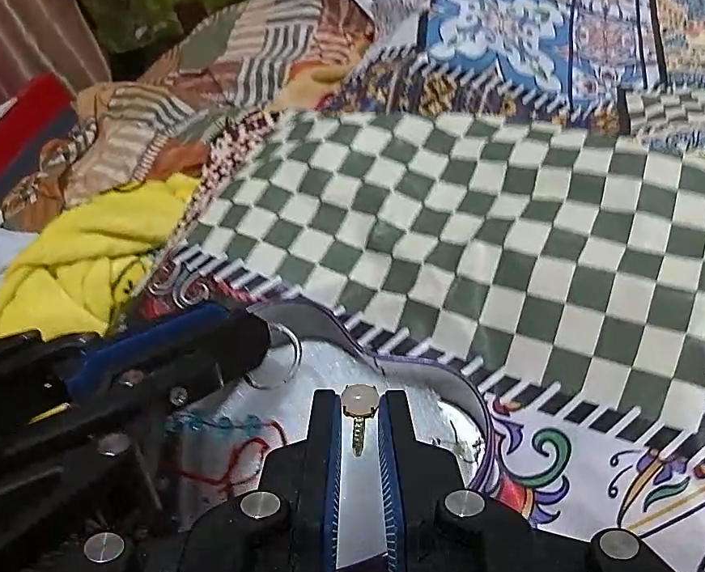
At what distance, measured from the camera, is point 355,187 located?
222 millimetres

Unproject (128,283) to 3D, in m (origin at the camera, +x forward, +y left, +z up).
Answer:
(0.341, 0.164, 0.002)

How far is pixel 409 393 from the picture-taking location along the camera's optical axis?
0.16m

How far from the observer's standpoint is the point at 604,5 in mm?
375

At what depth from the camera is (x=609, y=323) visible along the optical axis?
0.497 feet

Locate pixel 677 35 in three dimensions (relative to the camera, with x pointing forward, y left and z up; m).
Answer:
(0.338, -0.291, 0.225)

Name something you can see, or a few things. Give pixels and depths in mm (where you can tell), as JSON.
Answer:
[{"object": "shiny silver tray", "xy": [422, 419]}, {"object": "pale round stone", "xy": [358, 399], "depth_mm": 126}, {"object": "metal hoop", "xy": [278, 369]}, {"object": "blue bead string", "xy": [221, 423]}]

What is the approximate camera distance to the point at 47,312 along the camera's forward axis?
327 mm

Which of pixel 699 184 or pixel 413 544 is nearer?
pixel 413 544

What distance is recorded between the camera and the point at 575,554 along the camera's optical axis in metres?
0.07

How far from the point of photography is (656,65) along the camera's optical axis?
0.33 meters

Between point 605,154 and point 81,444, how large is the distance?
0.666 ft

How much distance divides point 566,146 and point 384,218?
0.09 meters

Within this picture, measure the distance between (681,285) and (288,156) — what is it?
0.601ft

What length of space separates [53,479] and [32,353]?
2.61 inches

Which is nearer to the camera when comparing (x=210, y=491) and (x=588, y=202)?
(x=210, y=491)

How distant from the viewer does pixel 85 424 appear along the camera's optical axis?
0.09 metres

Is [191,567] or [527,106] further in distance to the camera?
[527,106]
